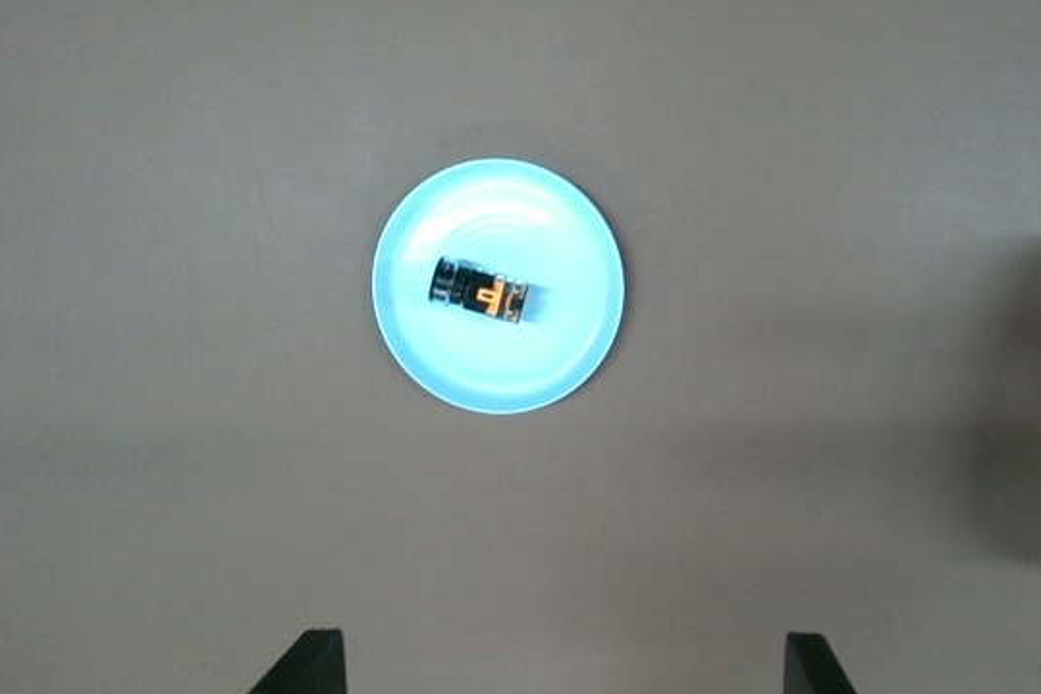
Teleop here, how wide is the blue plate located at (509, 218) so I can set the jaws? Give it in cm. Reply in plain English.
The estimated width of the blue plate located at (509, 218) is 18.5 cm.

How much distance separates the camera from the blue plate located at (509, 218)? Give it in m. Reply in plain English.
Seen from the camera, the blue plate located at (509, 218) lies at a depth of 0.548 m.

